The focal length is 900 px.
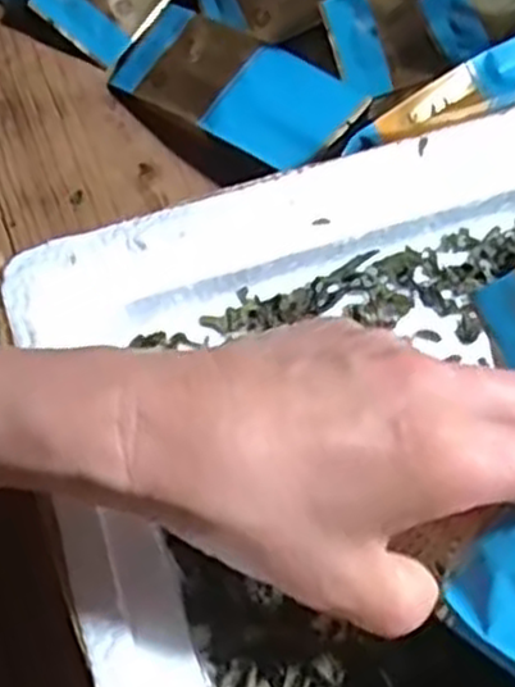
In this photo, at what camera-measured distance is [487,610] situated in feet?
0.877

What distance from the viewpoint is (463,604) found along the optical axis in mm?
273

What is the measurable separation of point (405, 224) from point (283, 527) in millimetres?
175

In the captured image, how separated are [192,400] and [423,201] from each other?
17.3 centimetres

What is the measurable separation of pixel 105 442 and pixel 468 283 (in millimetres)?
196

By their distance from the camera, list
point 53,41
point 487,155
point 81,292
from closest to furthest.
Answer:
point 81,292 → point 487,155 → point 53,41

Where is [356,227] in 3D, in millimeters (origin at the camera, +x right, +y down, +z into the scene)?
(41, -48, 369)

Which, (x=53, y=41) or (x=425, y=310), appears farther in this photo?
(x=53, y=41)

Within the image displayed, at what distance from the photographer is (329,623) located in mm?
314

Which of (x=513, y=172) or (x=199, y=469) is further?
(x=513, y=172)

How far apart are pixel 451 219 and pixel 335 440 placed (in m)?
0.175

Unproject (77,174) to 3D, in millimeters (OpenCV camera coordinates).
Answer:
(-87, -82, 426)

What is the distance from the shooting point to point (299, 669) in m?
0.301

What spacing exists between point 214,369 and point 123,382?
0.026 metres

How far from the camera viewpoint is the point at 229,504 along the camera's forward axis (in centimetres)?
23.3

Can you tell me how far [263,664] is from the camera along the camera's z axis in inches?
11.94

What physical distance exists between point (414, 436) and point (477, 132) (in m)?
0.189

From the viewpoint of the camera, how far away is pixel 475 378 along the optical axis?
0.859ft

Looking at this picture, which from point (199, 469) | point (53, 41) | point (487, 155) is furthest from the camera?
point (53, 41)

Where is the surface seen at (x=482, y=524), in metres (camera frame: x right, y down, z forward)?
(0.069, 0.055, 0.288)

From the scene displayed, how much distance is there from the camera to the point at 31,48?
46.4 centimetres

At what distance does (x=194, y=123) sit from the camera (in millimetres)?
427

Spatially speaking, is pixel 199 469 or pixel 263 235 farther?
pixel 263 235
